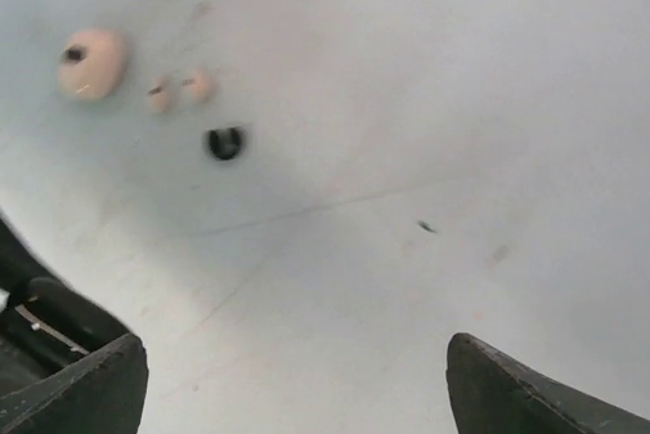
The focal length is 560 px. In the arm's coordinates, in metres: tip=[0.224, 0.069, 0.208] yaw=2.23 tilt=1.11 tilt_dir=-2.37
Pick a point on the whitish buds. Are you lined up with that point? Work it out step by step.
Whitish buds: pixel (195, 86)
Where the gripper would land if lowered vertically: (375, 375)
Error right in the picture: about -0.122 m
Error up in the picture: about 0.210 m
Picture right, in the arm's axes = (cos(yaw), sin(yaw)) = (cos(2.23), sin(2.23)) = (-0.612, 0.790)
Picture up, in the arm's axes = (-sin(yaw), cos(yaw)) = (-0.790, -0.612)
Move = error right * picture right + error up * picture up = -0.122 * (-0.612, 0.790) + 0.210 * (-0.790, -0.612) = (-0.091, -0.225) m
New position = tip + move = (0.224, 0.069) + (-0.091, -0.225) = (0.133, -0.156) m
Length of the move = sqrt((-0.091)^2 + (-0.225)^2) = 0.243 m
Lined up (within 0.02 m)? 0.243 >= 0.02, so no
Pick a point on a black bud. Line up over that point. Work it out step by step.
Black bud: pixel (227, 142)
Where the gripper would land if lowered vertically: (375, 375)
Error right in the picture: about -0.096 m
Error up in the picture: about 0.162 m
Picture right, in the arm's axes = (cos(yaw), sin(yaw)) = (cos(2.23), sin(2.23)) = (-0.612, 0.790)
Picture up, in the arm's axes = (-sin(yaw), cos(yaw)) = (-0.790, -0.612)
Move = error right * picture right + error up * picture up = -0.096 * (-0.612, 0.790) + 0.162 * (-0.790, -0.612) = (-0.069, -0.175) m
New position = tip + move = (0.224, 0.069) + (-0.069, -0.175) = (0.155, -0.106) m
Length of the move = sqrt((-0.069)^2 + (-0.175)^2) = 0.188 m
Lined up already (within 0.02 m)? 0.188 >= 0.02, so no
